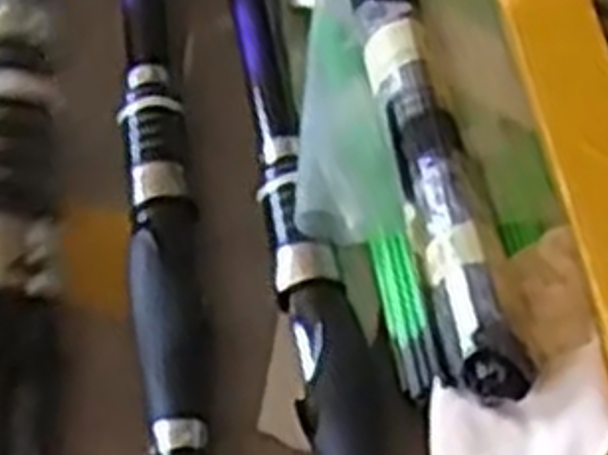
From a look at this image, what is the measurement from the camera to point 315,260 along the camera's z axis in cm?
61.1

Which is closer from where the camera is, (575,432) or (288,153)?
(575,432)

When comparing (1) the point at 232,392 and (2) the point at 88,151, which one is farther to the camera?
(2) the point at 88,151

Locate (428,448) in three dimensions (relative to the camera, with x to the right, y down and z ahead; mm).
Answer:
(47, 84, 558)

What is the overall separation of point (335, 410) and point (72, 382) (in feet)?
0.363

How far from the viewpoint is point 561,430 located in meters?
0.529

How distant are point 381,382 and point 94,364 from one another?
11.8cm

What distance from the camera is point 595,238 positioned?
21.78 inches

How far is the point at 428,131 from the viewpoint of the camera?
1.949 feet

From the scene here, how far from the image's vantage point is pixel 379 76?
2.073ft

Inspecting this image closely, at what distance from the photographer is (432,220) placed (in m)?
0.567

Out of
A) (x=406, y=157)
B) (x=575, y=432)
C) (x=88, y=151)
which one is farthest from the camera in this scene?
(x=88, y=151)

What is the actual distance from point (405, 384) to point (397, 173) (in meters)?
0.087

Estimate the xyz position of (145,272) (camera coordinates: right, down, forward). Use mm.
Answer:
(-65, 18, 613)

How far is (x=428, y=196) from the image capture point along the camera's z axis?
57.6cm

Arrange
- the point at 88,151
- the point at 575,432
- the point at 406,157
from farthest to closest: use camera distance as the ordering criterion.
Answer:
1. the point at 88,151
2. the point at 406,157
3. the point at 575,432

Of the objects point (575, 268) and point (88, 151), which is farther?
point (88, 151)

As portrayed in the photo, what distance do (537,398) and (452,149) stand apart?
4.40 inches

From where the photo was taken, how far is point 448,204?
0.566 metres

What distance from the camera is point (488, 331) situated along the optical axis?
0.529 metres

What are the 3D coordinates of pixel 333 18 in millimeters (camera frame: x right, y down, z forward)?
(14, -94, 672)

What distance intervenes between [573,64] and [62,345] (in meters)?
0.239

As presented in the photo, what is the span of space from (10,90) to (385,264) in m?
0.268
